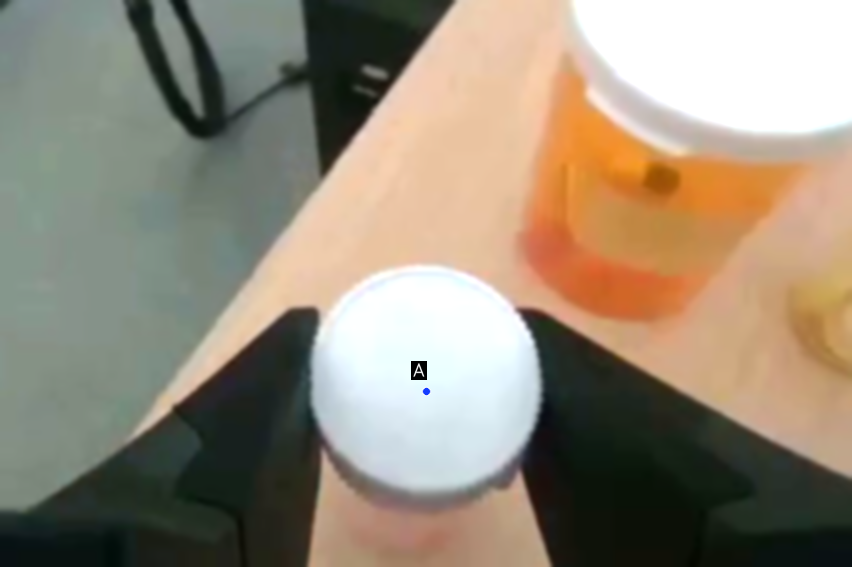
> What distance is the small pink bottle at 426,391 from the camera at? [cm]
8.6
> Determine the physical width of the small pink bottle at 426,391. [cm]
2.7
